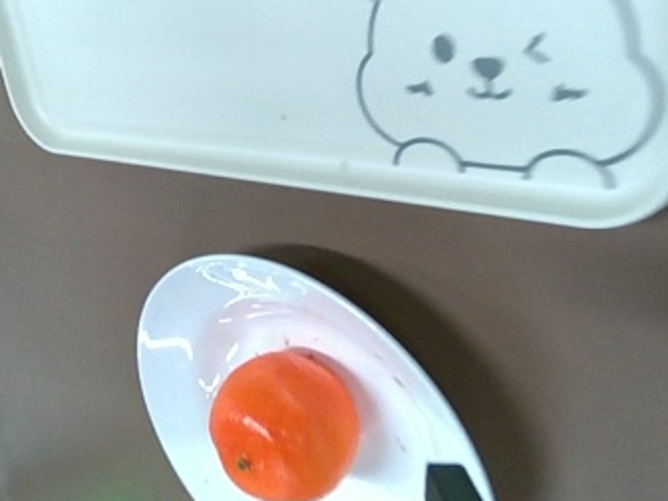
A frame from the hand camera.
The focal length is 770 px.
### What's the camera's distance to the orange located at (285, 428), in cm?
35.7 centimetres from the camera.

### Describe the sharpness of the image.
Slightly soft and blurry

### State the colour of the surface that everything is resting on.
Brown

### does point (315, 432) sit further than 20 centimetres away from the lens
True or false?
true

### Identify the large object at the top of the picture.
It is a pale tray with a winking cartoon animal drawn on it.

